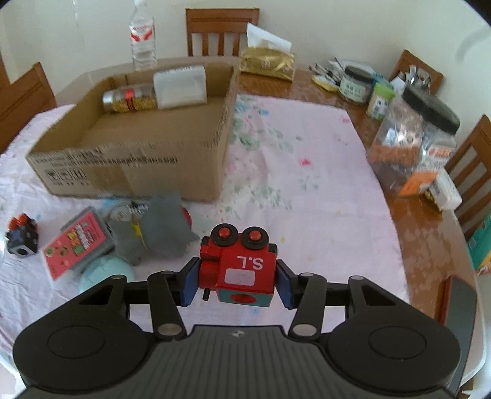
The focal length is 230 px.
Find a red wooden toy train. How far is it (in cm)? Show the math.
Pixel: (239, 270)
Opposite edges: (201, 260), (275, 268)
Span in the image = √((275 - 201)² + (268 - 260)²) = 74 px
Real span ≈ 4.3 cm
Depth = focal length × real span / span in the image = 230 × 4.3 / 74 = 13.4 cm
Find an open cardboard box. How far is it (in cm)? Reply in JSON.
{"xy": [132, 172], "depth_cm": 20.7}
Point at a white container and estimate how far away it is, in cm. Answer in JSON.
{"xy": [181, 86], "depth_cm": 31.6}
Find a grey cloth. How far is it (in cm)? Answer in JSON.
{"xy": [156, 227], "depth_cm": 18.5}
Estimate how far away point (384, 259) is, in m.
0.213
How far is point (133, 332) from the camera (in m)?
0.051
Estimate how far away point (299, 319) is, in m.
0.062
